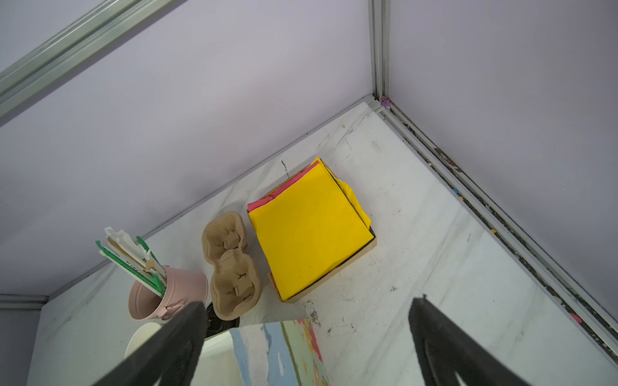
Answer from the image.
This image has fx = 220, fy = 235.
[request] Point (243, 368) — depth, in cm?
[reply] Roughly 18.1cm from the viewpoint.
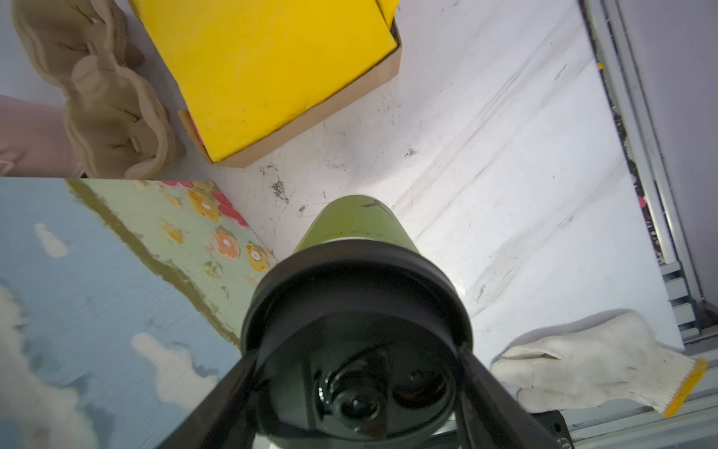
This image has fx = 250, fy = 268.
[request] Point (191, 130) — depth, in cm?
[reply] Roughly 24.6cm from the viewpoint.
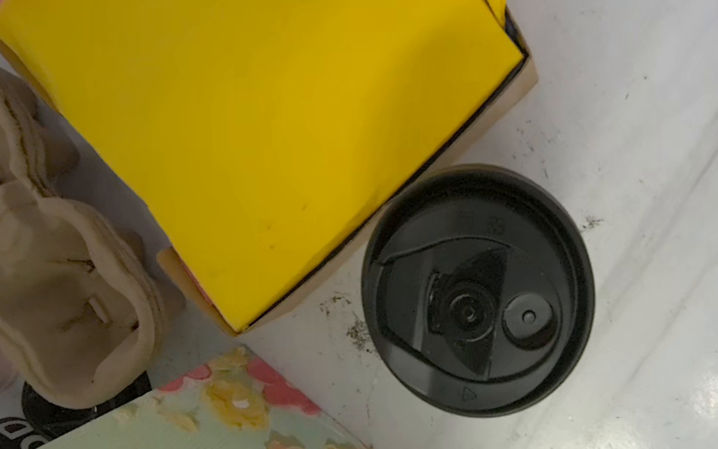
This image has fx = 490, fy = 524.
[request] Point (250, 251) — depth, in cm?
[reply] Roughly 28.6cm from the viewpoint.
